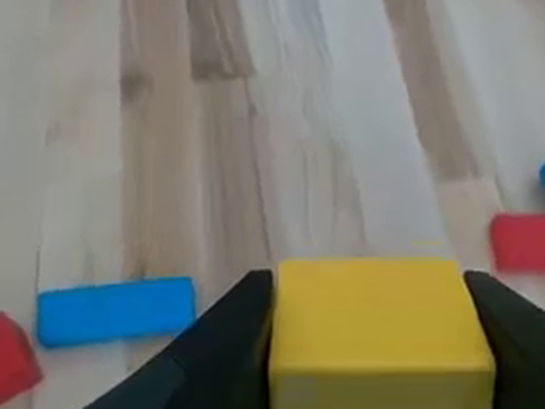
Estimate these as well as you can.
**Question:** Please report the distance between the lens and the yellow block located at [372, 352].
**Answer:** The yellow block located at [372, 352] sits about 8 cm away.

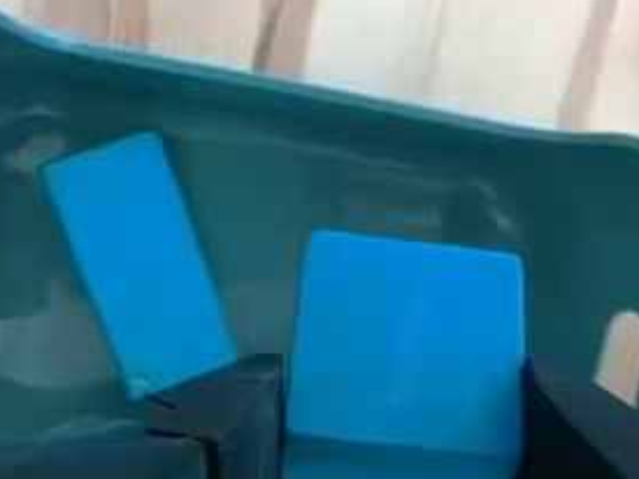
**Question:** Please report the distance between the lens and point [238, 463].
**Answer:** Point [238, 463] sits about 7 cm away.

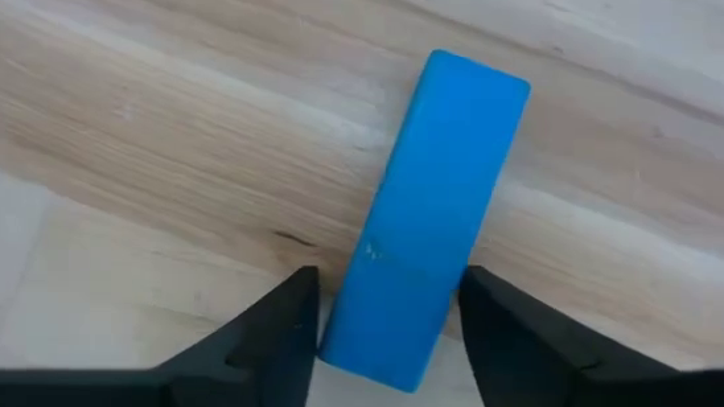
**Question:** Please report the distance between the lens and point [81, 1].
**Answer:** Point [81, 1] sits about 10 cm away.

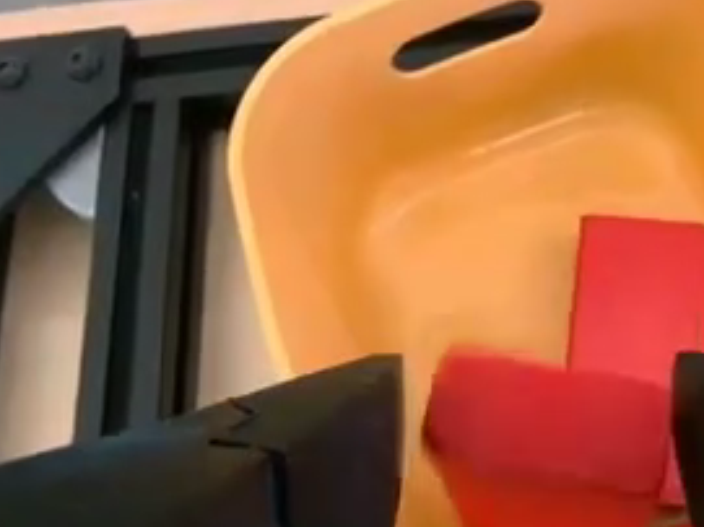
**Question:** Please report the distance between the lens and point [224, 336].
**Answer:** Point [224, 336] sits about 21 cm away.

